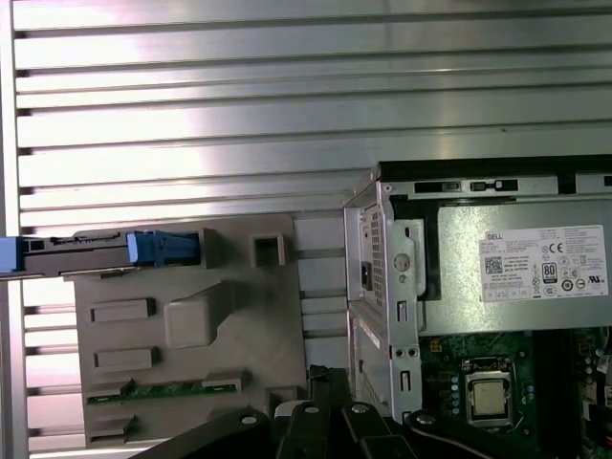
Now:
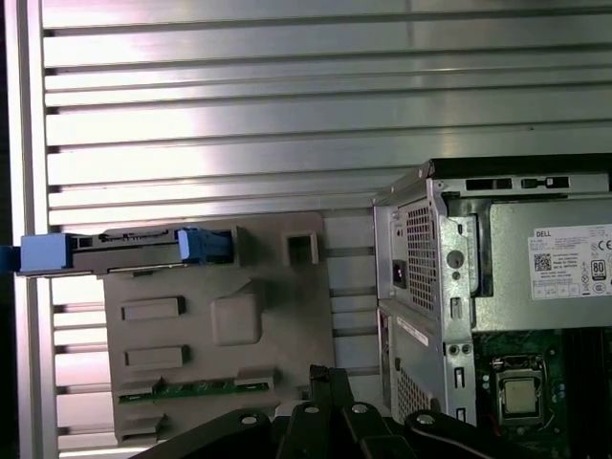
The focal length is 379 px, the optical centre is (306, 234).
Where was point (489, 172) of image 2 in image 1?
[437, 175]
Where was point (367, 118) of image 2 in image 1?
[338, 119]
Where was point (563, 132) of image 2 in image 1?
[535, 134]
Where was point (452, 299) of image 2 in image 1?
[399, 303]
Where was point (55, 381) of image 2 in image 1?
[26, 382]
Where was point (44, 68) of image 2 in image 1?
[15, 70]
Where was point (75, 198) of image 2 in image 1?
[47, 200]
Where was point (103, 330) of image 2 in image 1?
[74, 331]
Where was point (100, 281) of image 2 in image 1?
[71, 283]
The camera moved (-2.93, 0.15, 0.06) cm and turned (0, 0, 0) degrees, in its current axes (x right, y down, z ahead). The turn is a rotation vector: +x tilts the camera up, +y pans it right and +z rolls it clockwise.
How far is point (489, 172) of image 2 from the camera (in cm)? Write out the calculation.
Same point in image 1: (437, 175)
Lens distortion: small
With the camera's turn undone = (437, 175) rotated by (0, 0, 0) degrees = (437, 175)
Disparity in x = 437 - 489 = -52 px
Pixels from centre = 437 - 306 = 131 px
Depth = (focal length * move right - pixels from centre * move ahead) / disparity = (379 * (-2.93) - 131 * 0.06) / (-52) = (-1110.47 - 7.86) / (-52) = -1118.33 / (-52) = 21.5 cm
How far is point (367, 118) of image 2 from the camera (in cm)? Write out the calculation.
Same point in image 1: (338, 119)
Lens distortion: small
With the camera's turn undone = (338, 119) rotated by (0, 0, 0) degrees = (338, 119)
Disparity in x = 338 - 367 = -29 px
Pixels from centre = 338 - 306 = 32 px
Depth = (focal length * move right - pixels from centre * move ahead) / disparity = (379 * (-2.93) - 32 * 0.06) / (-29) = (-1110.47 - 1.92) / (-29) = -1112.39 / (-29) = 38.4 cm
